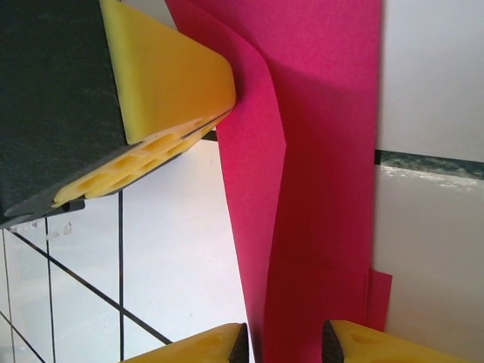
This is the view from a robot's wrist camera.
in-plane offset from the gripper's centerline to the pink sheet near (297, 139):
Right: 0.004 meters / up: 0.045 meters
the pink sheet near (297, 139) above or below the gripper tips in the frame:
Above
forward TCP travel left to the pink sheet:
0.037 meters
